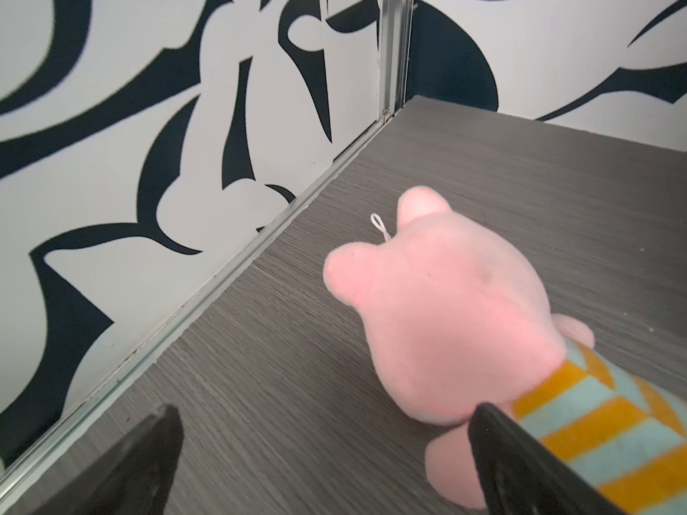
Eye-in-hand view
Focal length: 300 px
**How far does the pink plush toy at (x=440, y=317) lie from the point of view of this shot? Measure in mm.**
about 146 millimeters

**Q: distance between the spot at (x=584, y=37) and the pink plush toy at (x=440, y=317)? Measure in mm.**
about 404 millimeters

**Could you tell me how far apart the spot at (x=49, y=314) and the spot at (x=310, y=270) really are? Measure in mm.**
about 205 millimeters

